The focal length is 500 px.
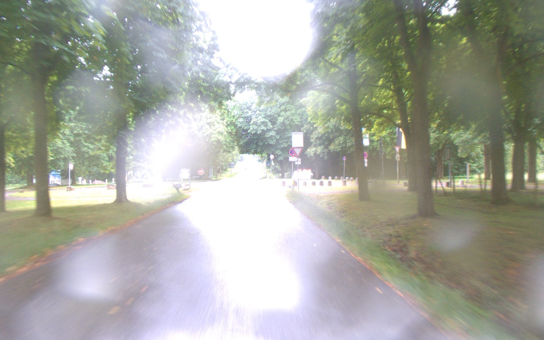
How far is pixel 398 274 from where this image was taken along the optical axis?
25.1ft

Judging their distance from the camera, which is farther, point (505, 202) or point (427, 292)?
point (505, 202)

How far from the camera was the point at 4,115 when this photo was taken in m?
18.9

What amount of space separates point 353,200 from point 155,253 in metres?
18.2

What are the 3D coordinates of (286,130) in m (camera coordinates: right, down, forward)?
(2.06, -5.50, 74.09)

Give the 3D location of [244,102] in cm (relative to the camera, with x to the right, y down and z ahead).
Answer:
(-406, -954, 7465)

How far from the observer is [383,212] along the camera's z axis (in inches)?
787

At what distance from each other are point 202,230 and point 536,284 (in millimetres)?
7622

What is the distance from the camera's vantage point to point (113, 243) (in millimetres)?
10593

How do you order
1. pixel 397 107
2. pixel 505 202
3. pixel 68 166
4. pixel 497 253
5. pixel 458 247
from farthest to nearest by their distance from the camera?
1. pixel 68 166
2. pixel 397 107
3. pixel 505 202
4. pixel 458 247
5. pixel 497 253

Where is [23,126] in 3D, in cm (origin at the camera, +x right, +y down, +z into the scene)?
(-1298, -214, 2630)

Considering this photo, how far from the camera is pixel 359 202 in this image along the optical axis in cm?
2520

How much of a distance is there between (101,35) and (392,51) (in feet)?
44.3

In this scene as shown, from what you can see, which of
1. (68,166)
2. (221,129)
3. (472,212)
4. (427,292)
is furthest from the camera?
(221,129)

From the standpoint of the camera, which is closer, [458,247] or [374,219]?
[458,247]

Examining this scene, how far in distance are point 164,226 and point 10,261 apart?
211 inches

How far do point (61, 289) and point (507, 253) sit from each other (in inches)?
320

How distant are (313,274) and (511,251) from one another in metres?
4.88

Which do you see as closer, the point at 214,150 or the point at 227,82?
the point at 227,82

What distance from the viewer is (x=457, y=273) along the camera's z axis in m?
9.66

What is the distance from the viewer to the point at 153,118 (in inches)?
1171

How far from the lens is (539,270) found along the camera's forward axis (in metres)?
8.41

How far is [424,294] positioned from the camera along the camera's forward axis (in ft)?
21.1
